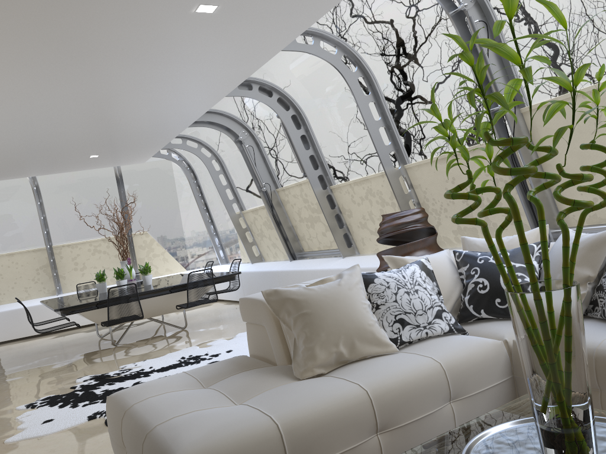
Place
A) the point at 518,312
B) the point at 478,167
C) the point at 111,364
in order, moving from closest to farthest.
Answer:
the point at 518,312 < the point at 478,167 < the point at 111,364

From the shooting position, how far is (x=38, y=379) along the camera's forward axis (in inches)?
241

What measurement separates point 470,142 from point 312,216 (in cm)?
325

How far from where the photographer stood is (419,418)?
243 cm

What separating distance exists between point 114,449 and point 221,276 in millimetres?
4548

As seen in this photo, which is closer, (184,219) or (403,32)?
(403,32)

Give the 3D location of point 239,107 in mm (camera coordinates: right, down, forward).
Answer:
(-937, -1783, 7806)

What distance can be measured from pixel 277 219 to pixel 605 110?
7.11 meters

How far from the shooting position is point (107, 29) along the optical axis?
384 centimetres

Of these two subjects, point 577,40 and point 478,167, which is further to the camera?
point 478,167

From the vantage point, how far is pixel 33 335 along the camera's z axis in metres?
10.6

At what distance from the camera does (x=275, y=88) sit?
6921 mm

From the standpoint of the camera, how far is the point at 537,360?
148 centimetres

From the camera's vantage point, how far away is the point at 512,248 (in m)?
3.47

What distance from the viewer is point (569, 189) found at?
4.45 m

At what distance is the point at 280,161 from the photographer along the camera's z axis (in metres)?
8.12

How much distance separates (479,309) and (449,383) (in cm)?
72

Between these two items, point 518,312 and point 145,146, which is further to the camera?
point 145,146

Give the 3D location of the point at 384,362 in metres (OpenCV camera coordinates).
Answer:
(0.41, 0.68, 2.65)

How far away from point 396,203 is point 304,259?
2.58m

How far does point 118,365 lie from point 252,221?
414 centimetres

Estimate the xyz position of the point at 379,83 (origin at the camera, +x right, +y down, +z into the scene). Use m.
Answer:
(0.84, -1.57, 5.75)

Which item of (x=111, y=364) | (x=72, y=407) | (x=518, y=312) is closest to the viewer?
(x=518, y=312)
